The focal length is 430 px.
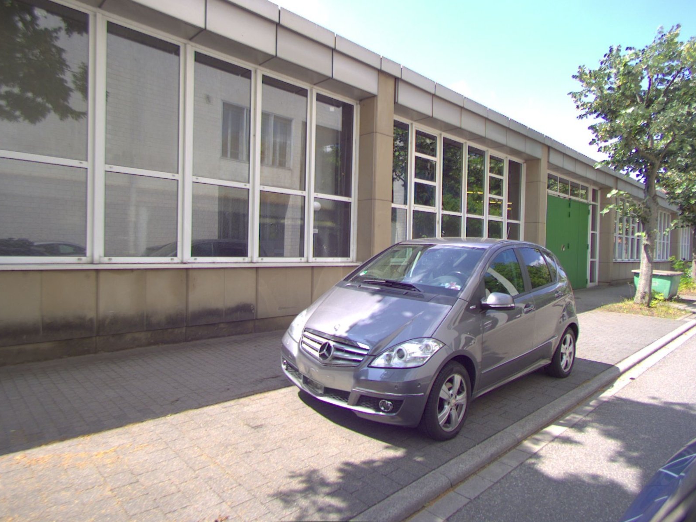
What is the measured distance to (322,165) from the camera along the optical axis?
28.2 feet

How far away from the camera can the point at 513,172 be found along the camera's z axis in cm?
1461

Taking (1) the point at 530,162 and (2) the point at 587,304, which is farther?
(1) the point at 530,162

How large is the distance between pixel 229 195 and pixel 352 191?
2.51 m

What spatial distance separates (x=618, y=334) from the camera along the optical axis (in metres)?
7.93

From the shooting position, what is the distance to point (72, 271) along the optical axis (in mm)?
5029

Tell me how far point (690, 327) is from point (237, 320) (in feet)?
29.3

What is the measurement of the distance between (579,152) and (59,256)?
52.7 feet

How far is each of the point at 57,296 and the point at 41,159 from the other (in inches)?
62.0

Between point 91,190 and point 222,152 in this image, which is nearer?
point 91,190

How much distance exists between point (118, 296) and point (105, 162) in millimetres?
1646

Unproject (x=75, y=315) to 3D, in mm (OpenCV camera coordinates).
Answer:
(-3304, 630, 5067)

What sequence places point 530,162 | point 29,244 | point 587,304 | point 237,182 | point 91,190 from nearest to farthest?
point 29,244, point 91,190, point 237,182, point 587,304, point 530,162

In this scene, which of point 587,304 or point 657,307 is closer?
point 657,307

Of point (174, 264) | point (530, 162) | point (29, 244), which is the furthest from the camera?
point (530, 162)

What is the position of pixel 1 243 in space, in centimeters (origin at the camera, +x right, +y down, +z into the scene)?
(-390, -19, 465)

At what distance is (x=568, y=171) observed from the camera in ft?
52.7

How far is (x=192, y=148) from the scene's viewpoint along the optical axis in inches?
244

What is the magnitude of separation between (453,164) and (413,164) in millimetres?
1703

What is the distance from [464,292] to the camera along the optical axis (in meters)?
3.75

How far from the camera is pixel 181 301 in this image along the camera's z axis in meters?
6.02

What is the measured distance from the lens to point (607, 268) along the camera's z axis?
1940cm

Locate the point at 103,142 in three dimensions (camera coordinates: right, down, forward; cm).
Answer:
(-332, -155, 567)
